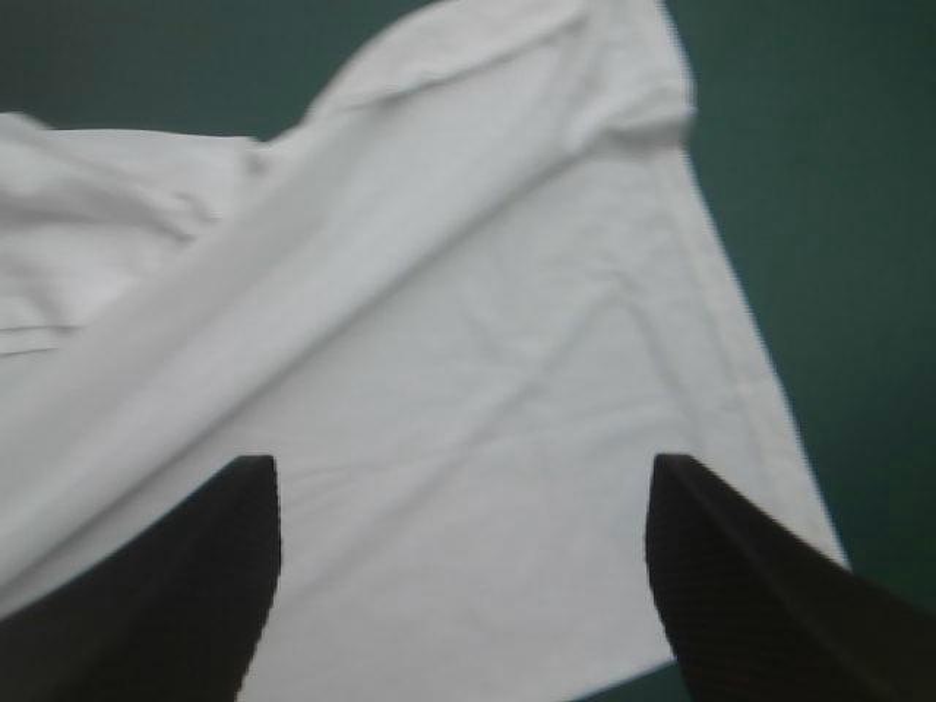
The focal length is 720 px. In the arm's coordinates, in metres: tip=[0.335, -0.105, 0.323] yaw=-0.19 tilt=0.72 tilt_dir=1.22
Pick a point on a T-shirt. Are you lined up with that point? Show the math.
T-shirt: pixel (481, 322)
Going straight down, the gripper lands at: (397, 551)
Gap right in the picture ≈ 0.046 m
Gap up in the picture ≈ 0.120 m
Picture right, in the arm's axes = (cos(yaw), sin(yaw)) = (cos(-0.19), sin(-0.19)) = (0.982, -0.189)
Picture up, in the arm's axes = (-sin(yaw), cos(yaw)) = (0.189, 0.982)
Move = gap right · picture right + gap up · picture up = 0.046 · (0.982, -0.189) + 0.120 · (0.189, 0.982) = (0.068, 0.109) m
Target = tip + move = (0.335, -0.105) + (0.068, 0.109) = (0.403, 0.004) m
Length of the move = √(0.068² + 0.109²) = 0.128 m
Lined up (within 0.02 m)? 0.128 ≥ 0.02, so no
